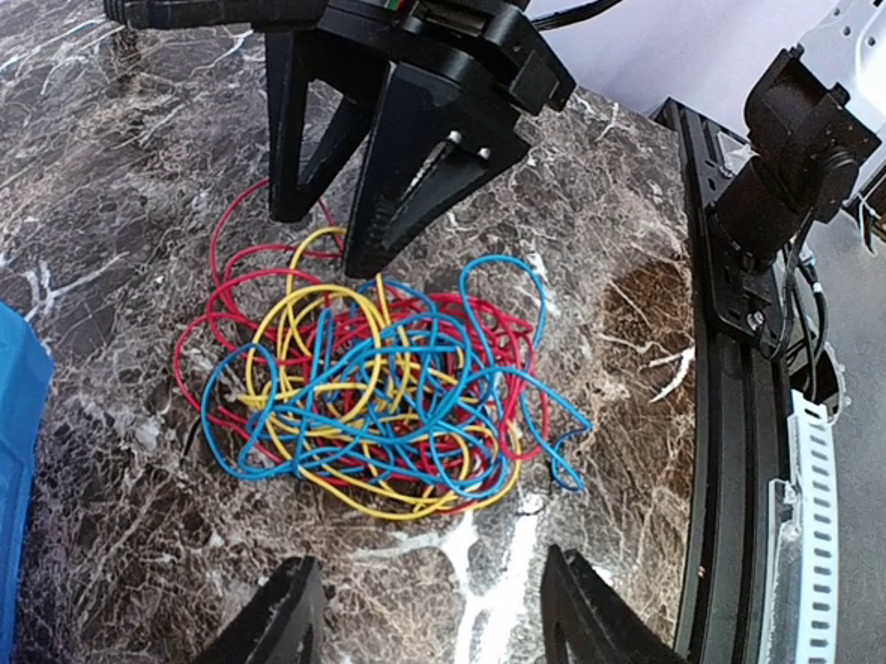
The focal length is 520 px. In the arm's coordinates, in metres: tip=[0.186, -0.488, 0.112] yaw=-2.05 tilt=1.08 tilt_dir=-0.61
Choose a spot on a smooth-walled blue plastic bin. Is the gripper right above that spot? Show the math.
Smooth-walled blue plastic bin: at (2, 367)
Where the gripper would land: (369, 605)
Error right in the image: about -0.134 m
Error up in the image: about 0.049 m
Image right, in the arm's axes = (cos(yaw), sin(yaw)) = (cos(-2.05), sin(-2.05)) = (-0.461, -0.887)
Image up, in the arm's axes = (-sin(yaw), cos(yaw)) = (0.887, -0.461)
Move = error right * image right + error up * image up = -0.134 * (-0.461, -0.887) + 0.049 * (0.887, -0.461) = (0.105, 0.096) m
New position = tip + move = (0.186, -0.488) + (0.105, 0.096) = (0.291, -0.392) m
Length of the move = sqrt(0.105^2 + 0.096^2) = 0.142 m
Lined up (within 0.02 m)? 0.142 >= 0.02, so no
